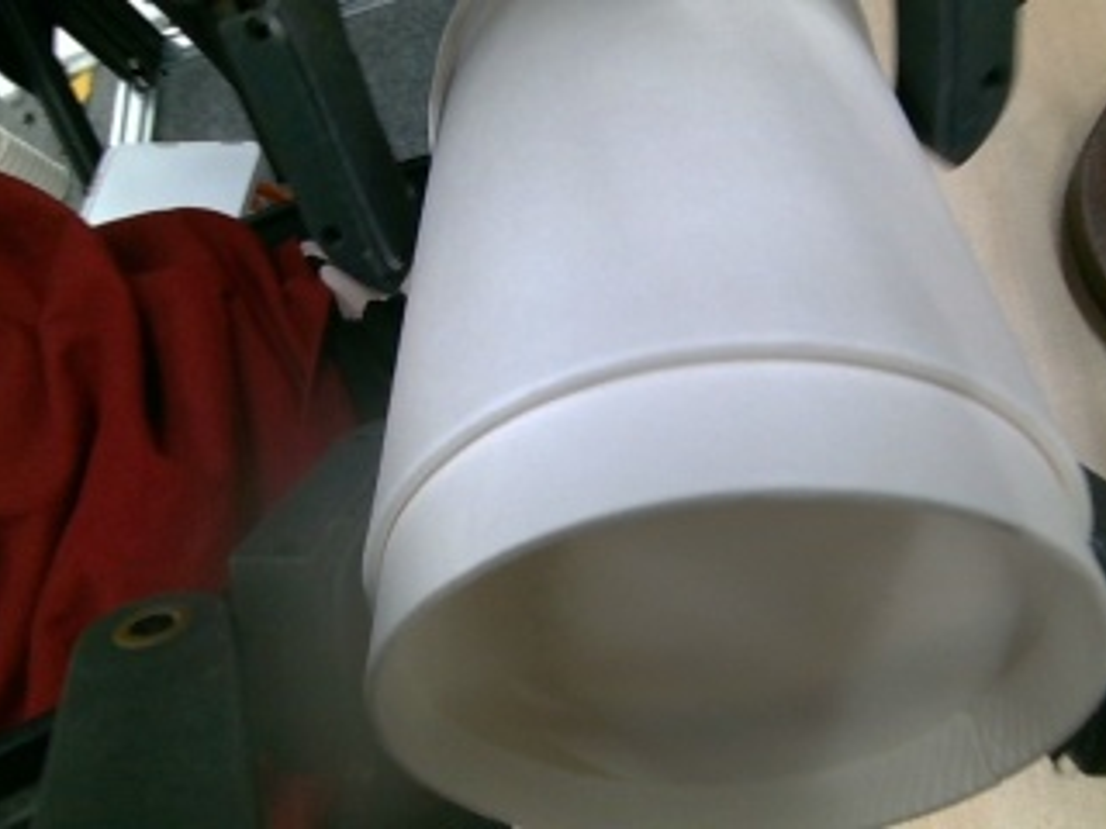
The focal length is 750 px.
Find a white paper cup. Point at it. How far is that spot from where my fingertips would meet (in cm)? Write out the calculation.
Where the fingertips would meet: at (676, 457), depth ≈ 11.2 cm
White paper cup: at (793, 381), depth ≈ 5.2 cm
Ahead = object depth - fingertip depth = 5.2 - 11.2 = -6.0 cm
Right of the fingertips ≈ 0.3 cm
Down from the fingertips ≈ -0.9 cm
Total distance = sqrt(ahead^2 + right^2 + down^2) = sqrt((-6.0)^2 + 0.3^2 + (-0.9)^2) = 6.1 cm
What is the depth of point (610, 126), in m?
0.071
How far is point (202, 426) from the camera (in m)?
0.238
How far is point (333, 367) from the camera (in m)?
0.295
